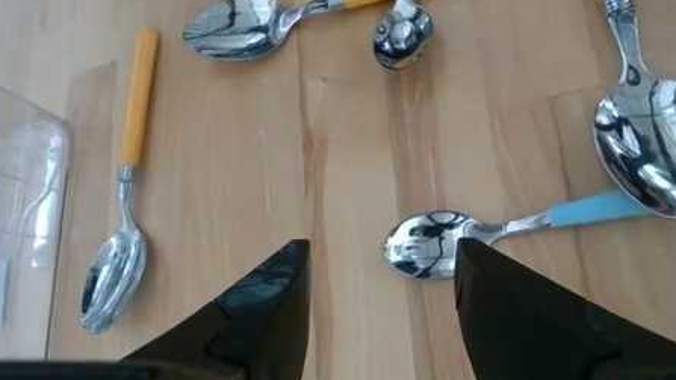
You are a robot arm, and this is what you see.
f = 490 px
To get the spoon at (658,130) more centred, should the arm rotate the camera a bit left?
no
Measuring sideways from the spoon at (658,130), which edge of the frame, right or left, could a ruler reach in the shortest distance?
right
